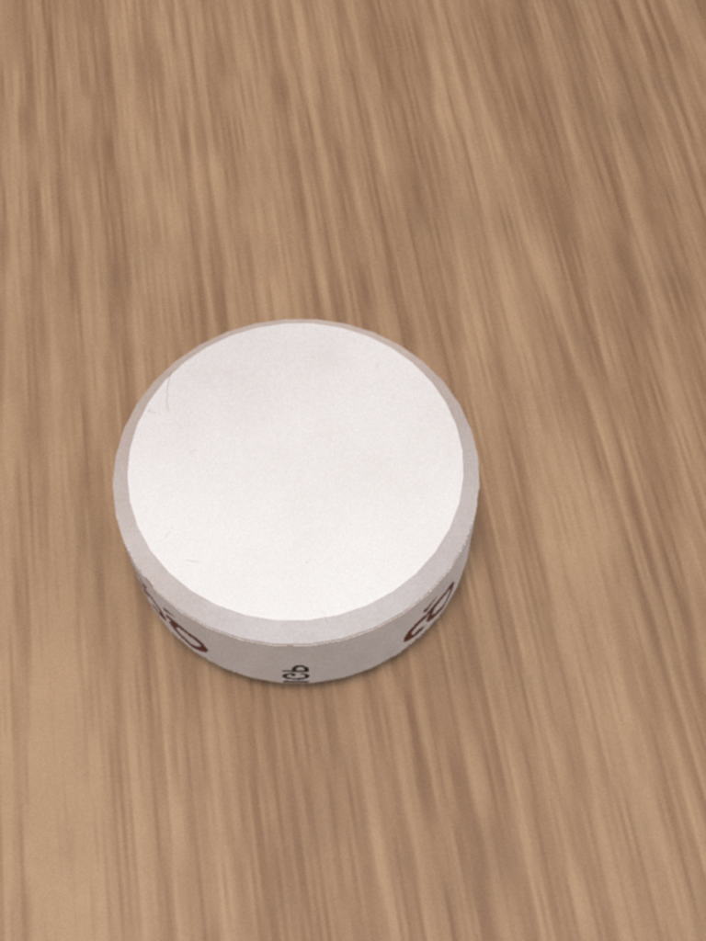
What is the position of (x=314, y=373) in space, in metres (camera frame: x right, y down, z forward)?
(-0.009, -0.023, 0.311)

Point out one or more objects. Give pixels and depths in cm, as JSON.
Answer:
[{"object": "can", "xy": [297, 499], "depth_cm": 29.5}]

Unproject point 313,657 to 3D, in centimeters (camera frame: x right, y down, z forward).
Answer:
(-0.9, 4.2, 29.2)

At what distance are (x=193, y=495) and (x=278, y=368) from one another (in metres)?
0.04

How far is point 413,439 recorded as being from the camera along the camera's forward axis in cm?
30.2

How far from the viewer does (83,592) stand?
0.32m

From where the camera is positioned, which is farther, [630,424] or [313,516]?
[630,424]

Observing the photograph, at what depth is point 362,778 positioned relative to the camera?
0.988ft

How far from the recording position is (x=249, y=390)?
309 millimetres

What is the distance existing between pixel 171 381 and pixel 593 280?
0.420 feet

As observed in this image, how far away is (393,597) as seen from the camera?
0.28m

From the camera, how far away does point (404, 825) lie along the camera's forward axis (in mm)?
296

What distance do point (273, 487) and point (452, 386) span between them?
2.93 inches

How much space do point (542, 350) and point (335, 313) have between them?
0.190 ft

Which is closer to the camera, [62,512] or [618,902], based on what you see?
[618,902]

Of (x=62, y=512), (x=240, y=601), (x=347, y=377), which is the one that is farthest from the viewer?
(x=62, y=512)

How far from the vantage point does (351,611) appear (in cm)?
28.3

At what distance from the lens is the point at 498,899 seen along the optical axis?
11.37 inches
